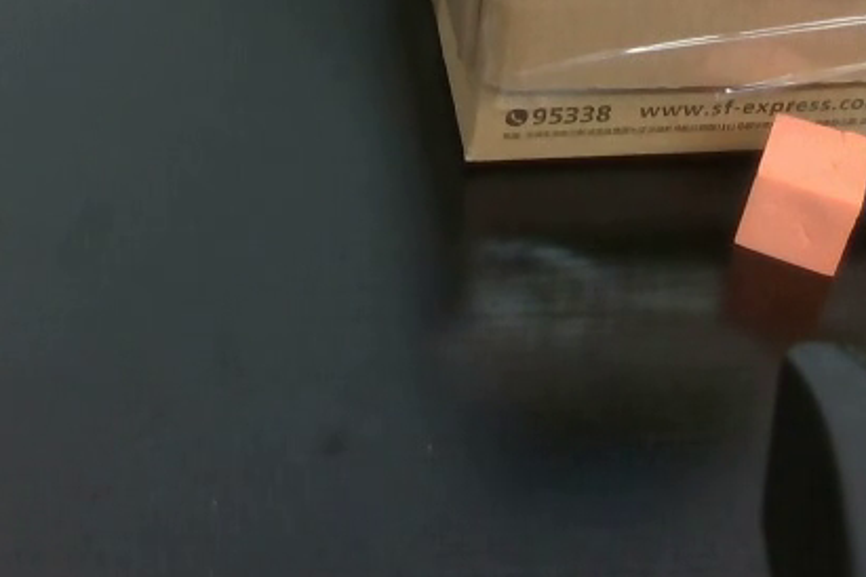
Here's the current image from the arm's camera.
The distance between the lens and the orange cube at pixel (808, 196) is 45.1 cm.
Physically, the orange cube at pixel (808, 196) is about 5.0 cm in length.
